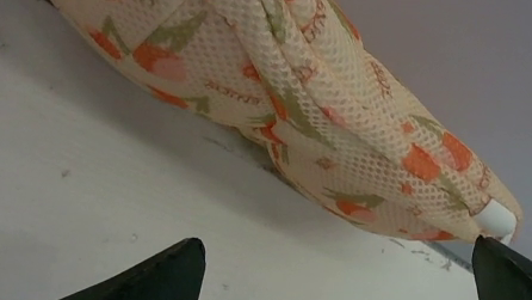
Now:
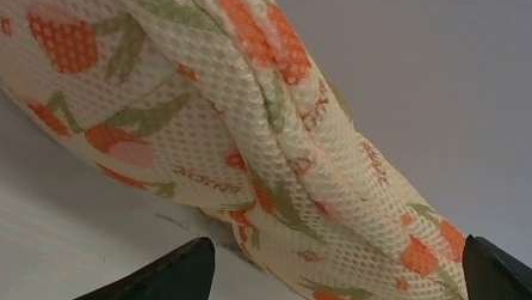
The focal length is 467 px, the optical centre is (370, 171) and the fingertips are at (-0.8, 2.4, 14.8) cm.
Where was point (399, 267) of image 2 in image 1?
[402, 172]
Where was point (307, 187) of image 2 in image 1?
[311, 93]
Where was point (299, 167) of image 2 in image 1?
[302, 75]
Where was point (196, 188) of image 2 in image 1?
[224, 101]
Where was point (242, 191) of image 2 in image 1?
[262, 103]
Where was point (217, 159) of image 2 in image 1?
[236, 71]
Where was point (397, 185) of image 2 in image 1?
[403, 99]
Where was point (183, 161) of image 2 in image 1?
[209, 74]
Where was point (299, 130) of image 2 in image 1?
[300, 42]
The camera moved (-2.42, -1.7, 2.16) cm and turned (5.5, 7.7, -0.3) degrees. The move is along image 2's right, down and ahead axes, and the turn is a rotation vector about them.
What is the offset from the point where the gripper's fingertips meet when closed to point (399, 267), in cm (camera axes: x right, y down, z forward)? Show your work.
Match in image 1: (402, 172)
Lens distortion: small
Without the rotation = (402, 172) rotated by (-5.5, -7.7, 0.3) degrees = (339, 217)
Disparity in x = 339 - 399 = -60 px
Pixels from centre = 339 - 370 = -31 px
Depth = (focal length * move right - pixels from centre * move ahead) / disparity = (467 * (-2.42) - (-31) * 2.16) / (-60) = (-1130.14 - (-66.96)) / (-60) = -1063.18 / (-60) = 17.7 cm
Right of the camera = (x - centre x) * depth / focal length = (399 - 370) * 17.7 / 467 = 1.1 cm
Down from the camera = (y - centre y) * depth / focal length = (267 - 171) * 17.7 / 467 = 3.6 cm
Offset = (right, down, depth) - fingertips = (1.1, 3.6, 17.7) - (-0.8, 2.4, 14.8) = (1.9, 1.2, 2.9) cm
Would closing now pinch that exact spot? no
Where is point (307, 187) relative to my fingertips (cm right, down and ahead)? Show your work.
Match in image 1: (311, 93)
Lens distortion: small
Without the rotation = (311, 93) rotated by (-5.5, -7.7, 0.3) degrees = (247, 137)
Disparity in x = 247 - 307 = -60 px
Pixels from centre = 247 - 370 = -123 px
Depth = (focal length * move right - pixels from centre * move ahead) / disparity = (467 * (-2.42) - (-123) * 2.16) / (-60) = (-1130.14 - (-265.68)) / (-60) = -864.46 / (-60) = 14.4 cm
Right of the camera = (x - centre x) * depth / focal length = (307 - 370) * 14.4 / 467 = -1.9 cm
Down from the camera = (y - centre y) * depth / focal length = (187 - 171) * 14.4 / 467 = 0.5 cm
Offset = (right, down, depth) - fingertips = (-1.9, 0.5, 14.4) - (-0.8, 2.4, 14.8) = (-1.1, -1.9, -0.4) cm
Would closing now pinch that exact spot? maybe
